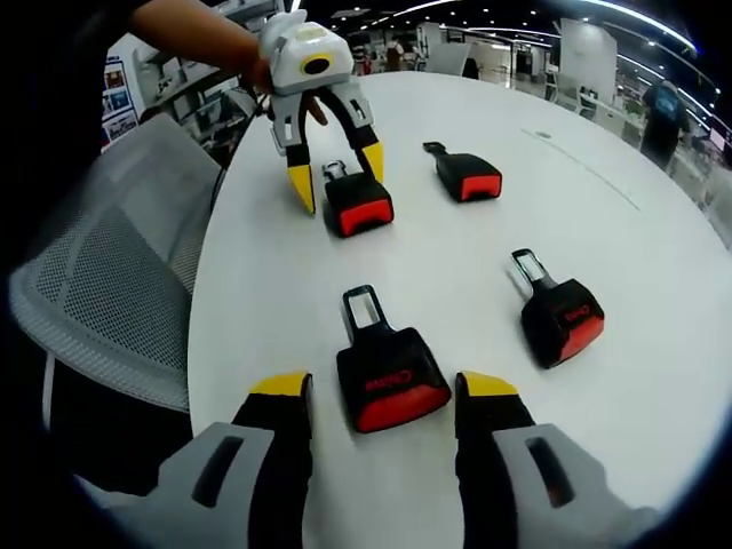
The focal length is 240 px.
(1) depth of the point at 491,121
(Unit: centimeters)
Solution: 40.4 centimeters
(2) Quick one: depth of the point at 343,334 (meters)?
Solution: 0.152 meters
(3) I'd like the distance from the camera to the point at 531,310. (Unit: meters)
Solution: 0.127 meters
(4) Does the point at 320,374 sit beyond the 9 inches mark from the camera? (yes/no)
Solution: no
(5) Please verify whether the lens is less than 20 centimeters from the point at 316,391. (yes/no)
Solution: yes
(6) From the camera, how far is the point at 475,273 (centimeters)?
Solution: 16.9 centimeters
